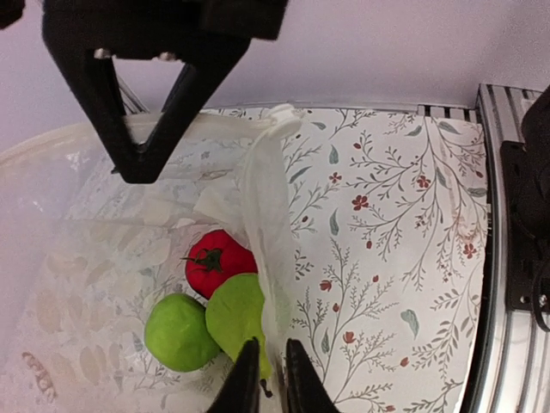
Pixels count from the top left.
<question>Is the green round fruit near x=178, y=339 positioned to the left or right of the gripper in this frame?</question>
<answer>Should be left.</answer>
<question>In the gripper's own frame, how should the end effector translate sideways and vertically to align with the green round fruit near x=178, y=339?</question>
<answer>The gripper should go 76 mm left and 102 mm down.</answer>
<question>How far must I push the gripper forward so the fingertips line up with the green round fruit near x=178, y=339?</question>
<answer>Around 80 mm forward.</answer>
